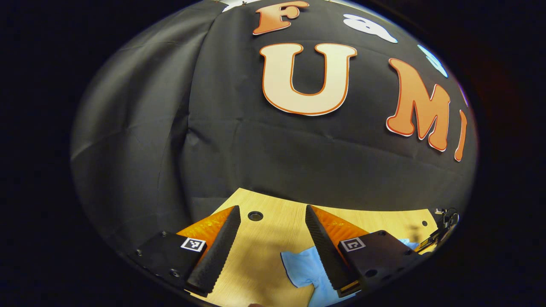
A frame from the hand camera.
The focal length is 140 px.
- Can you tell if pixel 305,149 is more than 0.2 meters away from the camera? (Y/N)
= Y.
